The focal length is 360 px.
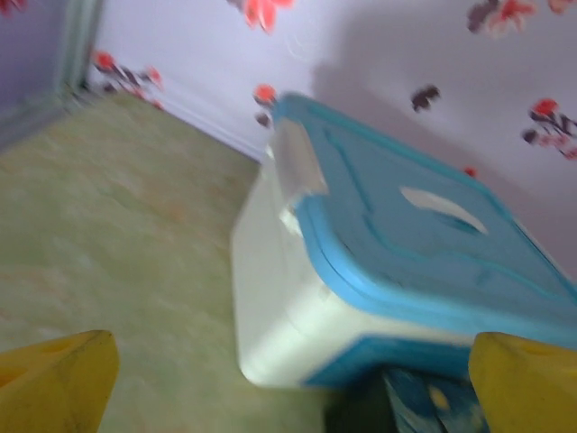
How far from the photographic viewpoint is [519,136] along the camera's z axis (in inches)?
21.23

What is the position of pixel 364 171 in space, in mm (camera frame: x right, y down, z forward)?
(63, -37, 292)

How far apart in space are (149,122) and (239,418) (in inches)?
16.33

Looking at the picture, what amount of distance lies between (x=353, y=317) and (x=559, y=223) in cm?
58.6

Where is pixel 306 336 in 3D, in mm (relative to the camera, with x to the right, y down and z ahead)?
(13, 86, 253)

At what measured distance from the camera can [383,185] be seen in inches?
11.47

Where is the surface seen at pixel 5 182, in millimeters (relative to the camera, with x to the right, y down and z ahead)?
(-266, -32, 330)

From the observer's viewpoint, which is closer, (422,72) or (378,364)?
(378,364)

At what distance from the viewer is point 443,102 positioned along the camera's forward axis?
52.1 cm

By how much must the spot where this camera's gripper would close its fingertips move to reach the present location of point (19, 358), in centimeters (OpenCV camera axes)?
(-5.8, 0.0, -2.1)

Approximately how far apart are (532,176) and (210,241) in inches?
20.66

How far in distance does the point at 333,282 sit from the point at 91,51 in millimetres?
536

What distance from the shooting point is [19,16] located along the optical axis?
1.314ft

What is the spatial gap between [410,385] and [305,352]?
0.296 feet

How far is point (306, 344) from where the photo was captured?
0.856 feet

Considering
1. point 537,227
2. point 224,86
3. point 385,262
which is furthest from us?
point 537,227

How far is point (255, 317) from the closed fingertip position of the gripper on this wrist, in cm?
21.2

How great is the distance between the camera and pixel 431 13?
0.460m

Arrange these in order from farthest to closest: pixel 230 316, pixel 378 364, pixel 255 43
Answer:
pixel 255 43
pixel 230 316
pixel 378 364

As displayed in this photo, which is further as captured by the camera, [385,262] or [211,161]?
[211,161]

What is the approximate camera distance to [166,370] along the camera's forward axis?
282 mm

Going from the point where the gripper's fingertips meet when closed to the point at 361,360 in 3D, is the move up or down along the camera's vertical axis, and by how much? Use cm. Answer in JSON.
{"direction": "down", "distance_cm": 8.6}

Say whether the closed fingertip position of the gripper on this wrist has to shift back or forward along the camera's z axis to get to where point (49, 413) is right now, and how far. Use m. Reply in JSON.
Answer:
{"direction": "back", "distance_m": 0.025}

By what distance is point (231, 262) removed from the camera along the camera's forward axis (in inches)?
15.82

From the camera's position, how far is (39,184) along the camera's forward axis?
13.63 inches

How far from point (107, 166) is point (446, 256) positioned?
1.221ft
